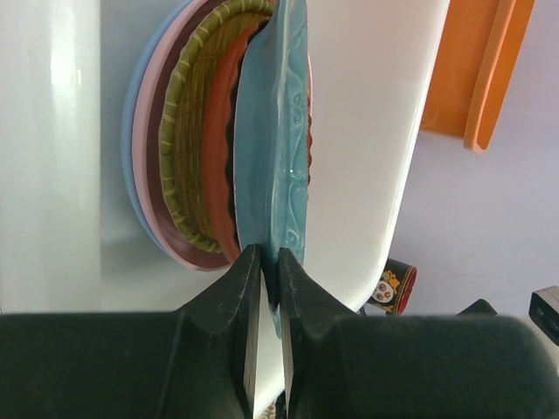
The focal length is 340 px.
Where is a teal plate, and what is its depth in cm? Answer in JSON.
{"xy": [271, 165], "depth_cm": 13.9}
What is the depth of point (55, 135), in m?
0.07
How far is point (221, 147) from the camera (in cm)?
16.1
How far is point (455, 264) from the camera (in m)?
0.74
